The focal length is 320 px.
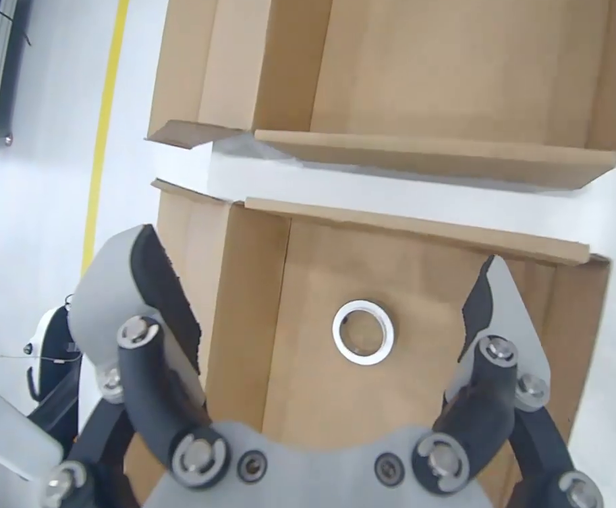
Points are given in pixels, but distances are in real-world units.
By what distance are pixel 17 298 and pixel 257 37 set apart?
268.2cm

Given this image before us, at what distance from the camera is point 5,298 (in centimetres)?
217.6

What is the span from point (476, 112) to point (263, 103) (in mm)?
153

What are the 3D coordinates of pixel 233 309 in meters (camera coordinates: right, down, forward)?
(-0.060, 0.045, 0.266)

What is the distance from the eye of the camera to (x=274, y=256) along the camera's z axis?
11.18 inches

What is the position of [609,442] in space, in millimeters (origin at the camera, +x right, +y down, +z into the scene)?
(189, 119, 185)

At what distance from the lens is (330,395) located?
0.911ft

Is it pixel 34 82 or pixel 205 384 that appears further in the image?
pixel 34 82

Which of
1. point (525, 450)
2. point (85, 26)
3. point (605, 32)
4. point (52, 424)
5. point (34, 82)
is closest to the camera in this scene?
point (525, 450)

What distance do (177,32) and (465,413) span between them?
48.0 centimetres

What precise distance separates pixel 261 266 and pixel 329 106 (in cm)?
14.9

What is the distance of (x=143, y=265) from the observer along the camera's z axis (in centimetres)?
9.9

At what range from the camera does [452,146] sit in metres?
0.165

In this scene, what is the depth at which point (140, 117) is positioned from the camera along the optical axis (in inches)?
58.69

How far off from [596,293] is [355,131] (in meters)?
0.193

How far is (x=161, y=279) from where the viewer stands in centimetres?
10.4

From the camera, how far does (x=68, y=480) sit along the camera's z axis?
0.066 m

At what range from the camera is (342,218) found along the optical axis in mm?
196

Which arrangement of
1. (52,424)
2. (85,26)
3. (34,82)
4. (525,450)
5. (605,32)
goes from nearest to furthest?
(525,450) → (605,32) → (52,424) → (85,26) → (34,82)

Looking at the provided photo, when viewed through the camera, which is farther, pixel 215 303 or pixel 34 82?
pixel 34 82

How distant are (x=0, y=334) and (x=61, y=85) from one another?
5.787 feet

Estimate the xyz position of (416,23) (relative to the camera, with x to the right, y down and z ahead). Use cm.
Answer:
(8.3, -17.7, 23.3)

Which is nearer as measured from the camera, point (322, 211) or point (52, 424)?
point (322, 211)
